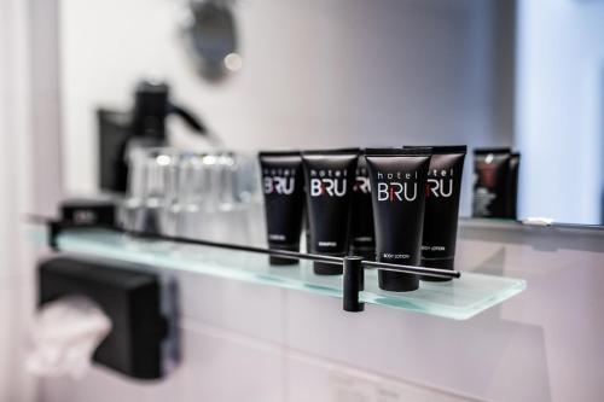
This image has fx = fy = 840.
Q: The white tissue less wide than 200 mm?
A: yes
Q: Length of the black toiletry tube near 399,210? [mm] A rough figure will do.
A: about 111 mm
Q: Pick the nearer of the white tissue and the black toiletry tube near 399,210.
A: the black toiletry tube
